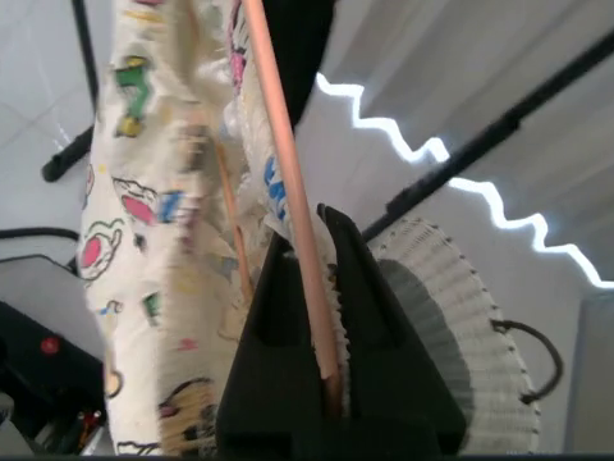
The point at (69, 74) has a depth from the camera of one hundred thirteen centimetres.
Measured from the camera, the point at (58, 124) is one hundred seven centimetres away.
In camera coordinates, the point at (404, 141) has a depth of one hundred forty-three centimetres.
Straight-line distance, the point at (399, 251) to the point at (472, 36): sixty-five centimetres.
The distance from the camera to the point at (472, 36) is one hundred eleven centimetres.
